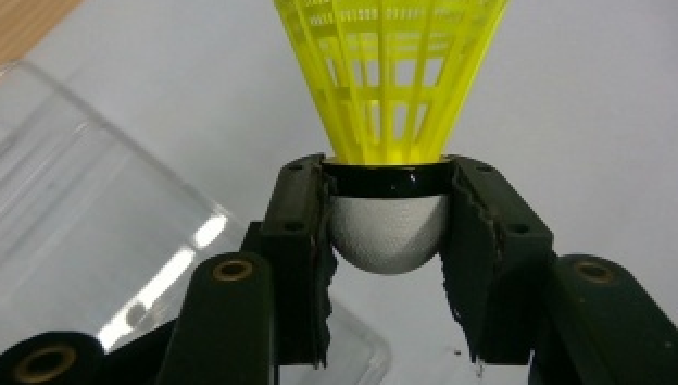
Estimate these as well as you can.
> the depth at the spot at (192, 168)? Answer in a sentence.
The spot at (192, 168) sits about 12.3 inches away.
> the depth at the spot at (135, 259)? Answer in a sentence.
The spot at (135, 259) sits about 11.7 inches away.
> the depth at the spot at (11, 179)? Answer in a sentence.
The spot at (11, 179) sits about 12.4 inches away.
